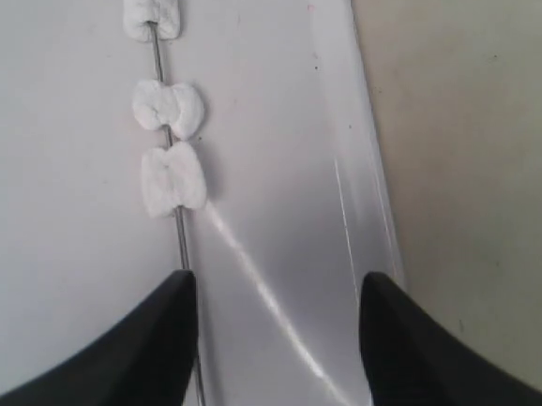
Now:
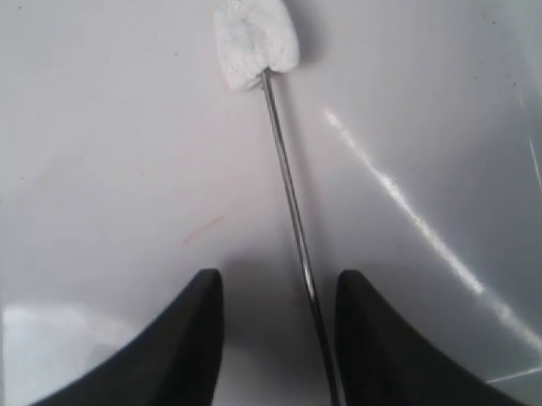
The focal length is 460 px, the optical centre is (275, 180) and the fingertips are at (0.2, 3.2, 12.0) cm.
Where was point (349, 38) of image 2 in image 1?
[241, 181]
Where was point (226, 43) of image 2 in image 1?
[150, 182]
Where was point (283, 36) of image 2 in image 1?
[196, 183]
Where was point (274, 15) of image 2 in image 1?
[190, 168]
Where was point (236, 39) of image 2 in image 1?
[159, 180]
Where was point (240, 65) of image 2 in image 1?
[160, 200]
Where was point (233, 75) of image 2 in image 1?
[153, 207]
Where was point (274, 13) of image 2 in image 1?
[190, 167]
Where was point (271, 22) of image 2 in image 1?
[187, 173]
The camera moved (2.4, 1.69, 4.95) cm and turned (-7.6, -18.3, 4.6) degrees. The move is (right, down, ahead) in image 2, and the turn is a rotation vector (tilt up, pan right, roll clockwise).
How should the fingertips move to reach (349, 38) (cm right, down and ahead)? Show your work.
Same point in image 1: (241, 181)
Lens distortion: small
Corrected for the turn = (241, 181) rotated by (7.6, 18.3, -4.6) degrees = (388, 115)
Shift in y = 115 - 38 = 77 px
Pixels from centre = 115 - 180 = -65 px
Depth = (focal length · move down - pixels from centre · move ahead) / shift = (460 · 1.69 - (-65) · 4.95) / 77 = (777.4 - (-321.75)) / 77 = 1099.15 / 77 = 14.3 cm
Right of the camera = (x - centre x) · depth / focal length = (349 - 275) · 14.3 / 460 = 2.3 cm
Down from the camera = (y - centre y) · depth / focal length = (38 - 180) · 14.3 / 460 = -4.4 cm
From the fingertips = (right, down, depth) - fingertips = (2.3, -4.4, 14.3) - (0.2, 3.2, 12.0) = (2.1, -7.6, 2.3) cm
Would the fingertips close on that exact spot? no
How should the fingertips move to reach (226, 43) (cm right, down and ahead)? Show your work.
Same point in image 1: (150, 182)
Lens distortion: small
Corrected for the turn = (150, 182) rotated by (7.6, 18.3, -4.6) degrees = (298, 125)
Shift in y = 125 - 43 = 82 px
Pixels from centre = 125 - 180 = -55 px
Depth = (focal length · move down - pixels from centre · move ahead) / shift = (460 · 1.69 - (-55) · 4.95) / 82 = (777.4 - (-272.25)) / 82 = 1049.65 / 82 = 12.8 cm
Right of the camera = (x - centre x) · depth / focal length = (226 - 275) · 12.8 / 460 = -1.4 cm
Down from the camera = (y - centre y) · depth / focal length = (43 - 180) · 12.8 / 460 = -3.8 cm
From the fingertips = (right, down, depth) - fingertips = (-1.4, -3.8, 12.8) - (0.2, 3.2, 12.0) = (-1.6, -7.0, 0.8) cm
Would the fingertips close on that exact spot? no
